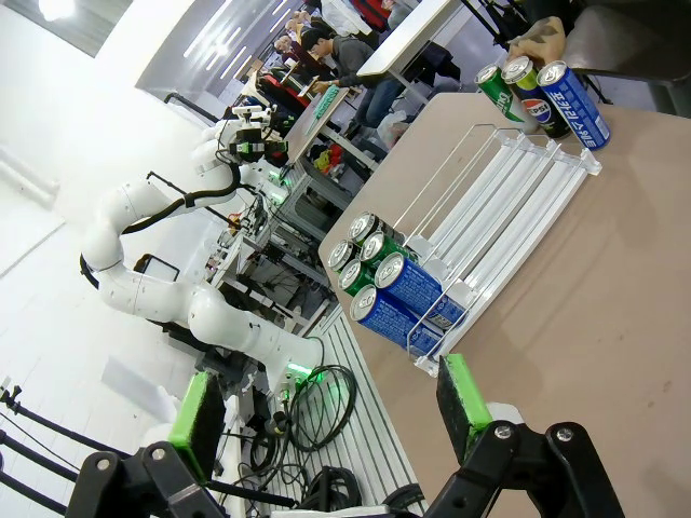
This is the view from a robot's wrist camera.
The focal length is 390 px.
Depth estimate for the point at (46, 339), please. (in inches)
95.3 inches
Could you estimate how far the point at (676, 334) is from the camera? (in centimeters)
27.3 centimeters
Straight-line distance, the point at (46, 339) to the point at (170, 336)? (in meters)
1.345 meters
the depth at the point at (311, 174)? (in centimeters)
277.6 centimeters
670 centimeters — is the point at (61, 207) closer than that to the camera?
yes
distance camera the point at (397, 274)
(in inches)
18.4 inches
